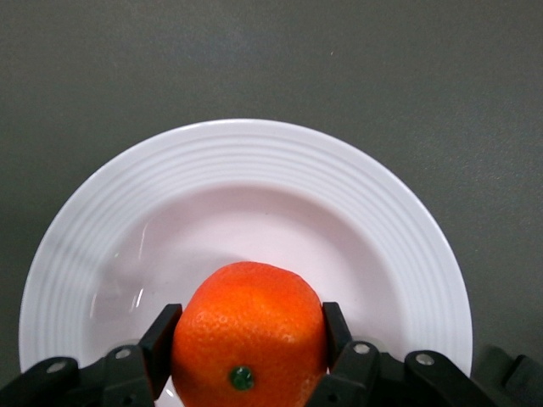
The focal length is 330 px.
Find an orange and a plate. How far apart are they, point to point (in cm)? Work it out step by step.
Orange: pixel (249, 345), depth ≈ 11.5 cm
Plate: pixel (208, 195), depth ≈ 16.5 cm
Offset in the image plane ≈ 6.0 cm
Depth offset = 16.5 − 11.5 = 5.0 cm
Distance = √(offset in the image plane² + depth offset²) = √(6.0² + 5.0²) = 7.8 cm
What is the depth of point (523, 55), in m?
0.178
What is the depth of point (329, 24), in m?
0.180
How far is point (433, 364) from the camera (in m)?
0.101
